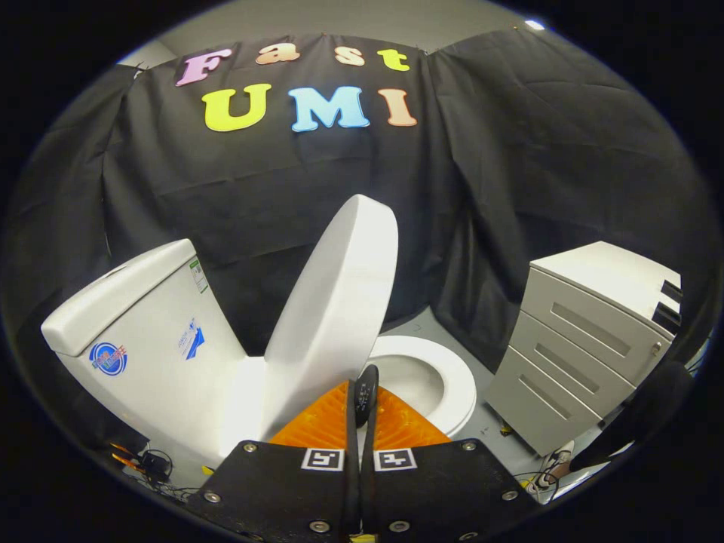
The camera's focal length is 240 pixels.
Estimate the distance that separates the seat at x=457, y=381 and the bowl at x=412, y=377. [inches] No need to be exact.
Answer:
Around 5 in.
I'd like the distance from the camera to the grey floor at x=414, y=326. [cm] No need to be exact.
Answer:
136 cm from the camera.
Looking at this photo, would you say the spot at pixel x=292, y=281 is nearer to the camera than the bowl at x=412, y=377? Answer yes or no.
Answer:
No
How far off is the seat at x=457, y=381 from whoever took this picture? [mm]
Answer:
Maybe 391 mm.
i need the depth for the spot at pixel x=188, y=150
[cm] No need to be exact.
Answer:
Estimated at 70 cm.
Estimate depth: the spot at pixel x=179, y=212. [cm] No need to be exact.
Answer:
79 cm, roughly.
